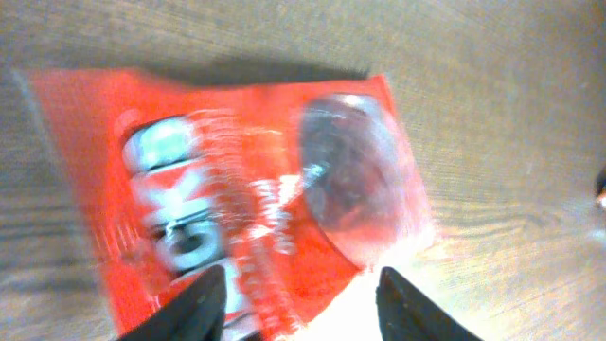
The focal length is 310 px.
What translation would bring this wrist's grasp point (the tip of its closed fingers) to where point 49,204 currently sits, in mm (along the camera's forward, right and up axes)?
(11, -87, 23)

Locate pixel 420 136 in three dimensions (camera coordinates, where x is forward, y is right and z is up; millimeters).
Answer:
(219, 86, 23)

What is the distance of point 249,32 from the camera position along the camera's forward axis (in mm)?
150

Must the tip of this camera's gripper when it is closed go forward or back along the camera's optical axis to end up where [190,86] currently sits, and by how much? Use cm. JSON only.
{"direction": "forward", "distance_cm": 3.9}

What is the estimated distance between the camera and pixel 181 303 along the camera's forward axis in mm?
68

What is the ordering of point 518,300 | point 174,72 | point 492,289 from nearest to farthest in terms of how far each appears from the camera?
point 174,72 < point 492,289 < point 518,300

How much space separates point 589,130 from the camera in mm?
429

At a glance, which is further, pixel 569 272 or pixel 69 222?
pixel 569 272

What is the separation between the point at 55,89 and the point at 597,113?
0.63 m

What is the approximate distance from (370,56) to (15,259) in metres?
0.20

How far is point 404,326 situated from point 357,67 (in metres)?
0.16

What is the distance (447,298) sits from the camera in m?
0.23

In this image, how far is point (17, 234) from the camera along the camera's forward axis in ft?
0.33

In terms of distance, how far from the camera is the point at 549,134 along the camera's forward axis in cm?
35.0

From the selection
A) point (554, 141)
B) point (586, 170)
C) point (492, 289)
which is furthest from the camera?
point (586, 170)

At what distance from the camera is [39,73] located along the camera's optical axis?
0.11m

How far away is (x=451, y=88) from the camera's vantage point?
0.24m

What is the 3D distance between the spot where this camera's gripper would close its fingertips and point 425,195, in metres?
0.15

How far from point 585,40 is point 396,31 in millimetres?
423

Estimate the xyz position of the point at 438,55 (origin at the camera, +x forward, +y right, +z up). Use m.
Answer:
(0.237, 0.107, 0.088)

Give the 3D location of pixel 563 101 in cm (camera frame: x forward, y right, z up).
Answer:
(38.1, 33.0, 8.5)

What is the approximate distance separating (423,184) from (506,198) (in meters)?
0.12

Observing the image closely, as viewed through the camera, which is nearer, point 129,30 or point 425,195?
point 129,30

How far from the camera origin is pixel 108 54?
118 mm

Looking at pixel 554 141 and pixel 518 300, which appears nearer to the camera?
pixel 518 300

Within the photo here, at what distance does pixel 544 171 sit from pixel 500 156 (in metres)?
0.10

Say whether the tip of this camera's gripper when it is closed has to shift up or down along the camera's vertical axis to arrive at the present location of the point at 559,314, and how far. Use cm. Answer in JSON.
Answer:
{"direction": "down", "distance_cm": 12.8}
